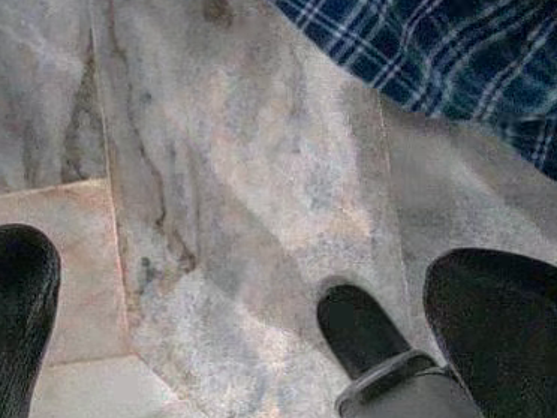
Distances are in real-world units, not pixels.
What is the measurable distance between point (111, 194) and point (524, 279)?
0.62 m

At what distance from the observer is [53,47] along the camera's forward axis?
680 millimetres

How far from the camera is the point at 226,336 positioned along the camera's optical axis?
65.1 cm

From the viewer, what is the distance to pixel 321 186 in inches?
25.58

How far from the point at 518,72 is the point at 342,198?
459 mm

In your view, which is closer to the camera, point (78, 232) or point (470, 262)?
point (470, 262)

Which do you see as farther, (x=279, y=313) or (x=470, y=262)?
(x=279, y=313)

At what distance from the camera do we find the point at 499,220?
0.64 metres

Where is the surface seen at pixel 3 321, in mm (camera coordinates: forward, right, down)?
(72, -35, 14)

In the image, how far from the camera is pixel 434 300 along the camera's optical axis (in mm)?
106

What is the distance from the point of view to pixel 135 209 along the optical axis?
2.180ft

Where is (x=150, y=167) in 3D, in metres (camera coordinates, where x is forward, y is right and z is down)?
(0.665, -0.144, -0.047)

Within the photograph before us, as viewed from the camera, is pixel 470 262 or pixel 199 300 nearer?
pixel 470 262

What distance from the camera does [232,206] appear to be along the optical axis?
656mm

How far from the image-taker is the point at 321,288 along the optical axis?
0.65 metres

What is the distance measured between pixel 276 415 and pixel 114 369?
0.615 ft

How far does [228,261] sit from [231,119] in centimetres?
15.5

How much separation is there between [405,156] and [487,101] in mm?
447

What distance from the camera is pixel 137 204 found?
664 millimetres

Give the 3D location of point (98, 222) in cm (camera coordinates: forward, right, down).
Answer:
(66.7, -20.5, 1.5)

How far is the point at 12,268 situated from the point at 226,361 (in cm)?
59.0
